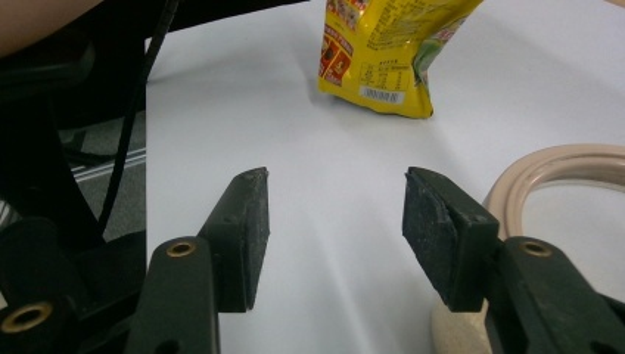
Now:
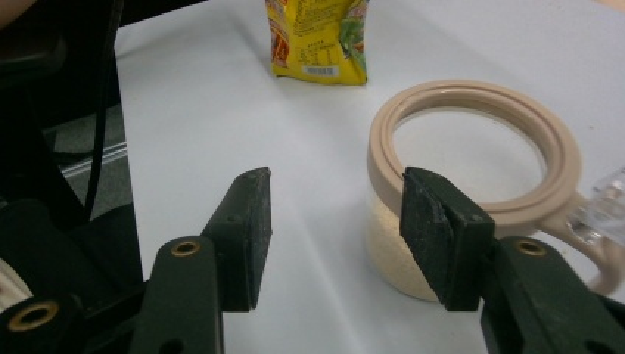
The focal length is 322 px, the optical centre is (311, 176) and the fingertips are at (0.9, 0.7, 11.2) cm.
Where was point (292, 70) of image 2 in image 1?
[346, 89]
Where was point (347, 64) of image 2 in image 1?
[414, 92]
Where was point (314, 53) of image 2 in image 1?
[383, 73]
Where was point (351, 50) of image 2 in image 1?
[420, 78]
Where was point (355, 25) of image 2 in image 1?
[434, 50]
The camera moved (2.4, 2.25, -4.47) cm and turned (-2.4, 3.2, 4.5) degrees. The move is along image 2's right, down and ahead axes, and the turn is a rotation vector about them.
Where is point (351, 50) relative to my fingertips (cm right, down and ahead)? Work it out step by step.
In image 1: (420, 78)
Lens distortion: small
Corrected for the turn = (420, 78) rotated by (2.4, -3.2, -4.5) degrees = (393, 57)
Shift in x = 393 - 351 = 42 px
Pixels from centre = 393 - 311 = 82 px
Depth = (focal length * move right - pixels from centre * move ahead) / shift = (322 * 2.4 - 82 * (-4.47)) / 42 = (772.8 - (-366.54)) / 42 = 1139.34 / 42 = 27.1 cm
Right of the camera = (x - centre x) * depth / focal length = (351 - 311) * 27.1 / 322 = 3.4 cm
Down from the camera = (y - centre y) * depth / focal length = (50 - 176) * 27.1 / 322 = -10.6 cm
From the fingertips = (right, down, depth) - fingertips = (3.4, -10.6, 27.1) - (0.9, 0.7, 11.2) = (2.5, -11.3, 15.9) cm
Would the fingertips close on that exact spot? no
